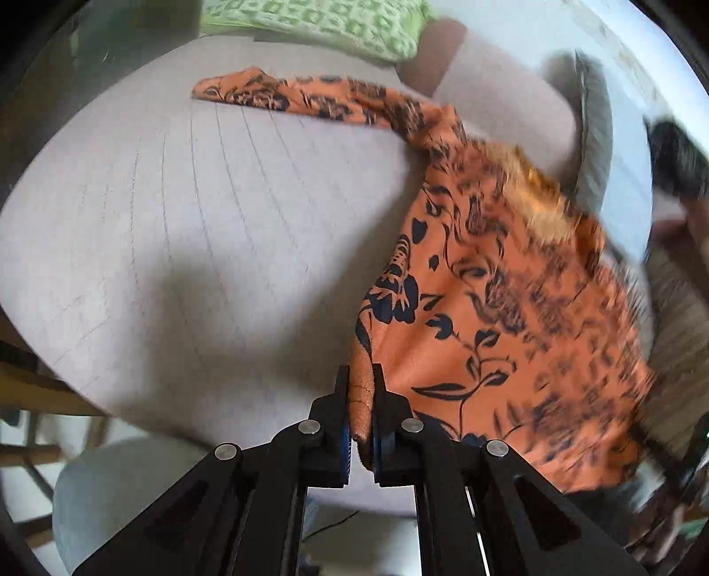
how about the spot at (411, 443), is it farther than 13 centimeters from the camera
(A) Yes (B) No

(B)

